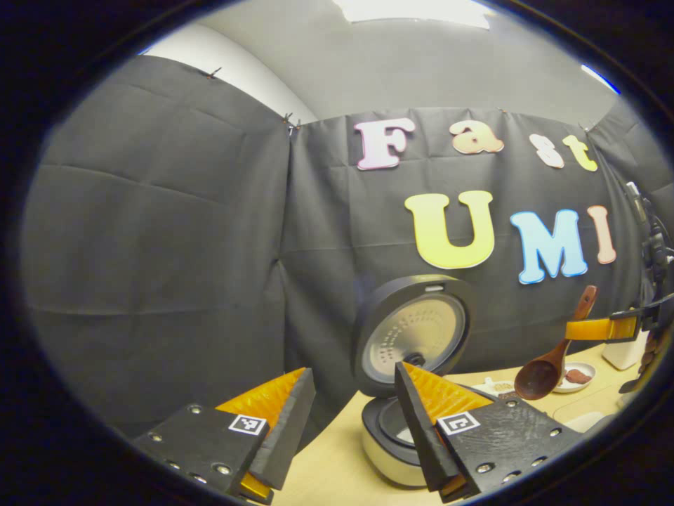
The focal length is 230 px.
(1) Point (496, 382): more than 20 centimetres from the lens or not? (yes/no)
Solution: yes
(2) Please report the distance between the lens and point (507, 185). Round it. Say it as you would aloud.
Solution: sixty-five centimetres
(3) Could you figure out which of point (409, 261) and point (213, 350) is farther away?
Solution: point (409, 261)
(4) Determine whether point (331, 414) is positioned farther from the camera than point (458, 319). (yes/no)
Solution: yes
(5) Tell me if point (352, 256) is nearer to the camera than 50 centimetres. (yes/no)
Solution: no
